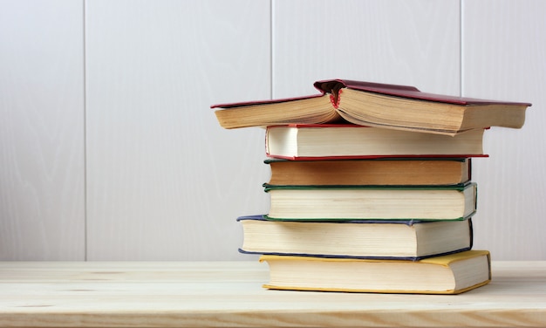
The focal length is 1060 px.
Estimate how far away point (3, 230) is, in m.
1.22
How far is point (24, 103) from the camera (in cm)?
122.3
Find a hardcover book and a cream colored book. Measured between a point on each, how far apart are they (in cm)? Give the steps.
Hardcover book: at (376, 108), depth ≈ 90.6 cm
Cream colored book: at (355, 238), depth ≈ 94.0 cm
Gap in the image plane ≈ 11.5 cm
Depth gap = 94.0 − 90.6 = 3.4 cm
Distance = √(gap in the image plane² + depth gap²) = √(11.5² + 3.4²) = 12.0 cm
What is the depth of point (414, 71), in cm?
120.8
